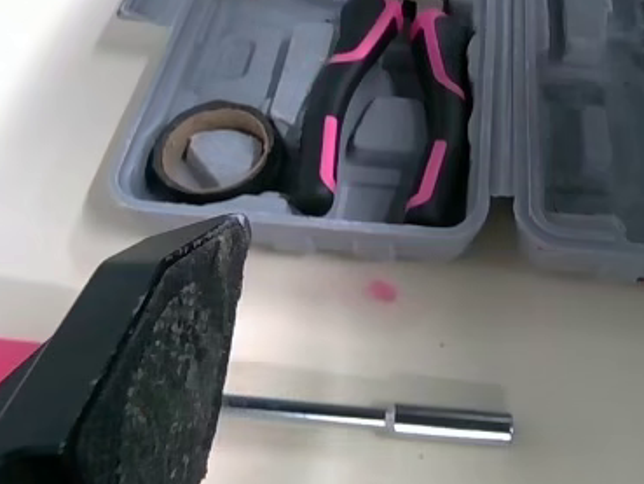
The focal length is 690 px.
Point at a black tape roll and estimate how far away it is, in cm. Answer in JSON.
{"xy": [217, 114], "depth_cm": 23.4}
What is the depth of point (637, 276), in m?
0.209
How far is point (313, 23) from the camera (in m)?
0.272
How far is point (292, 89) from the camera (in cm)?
24.6
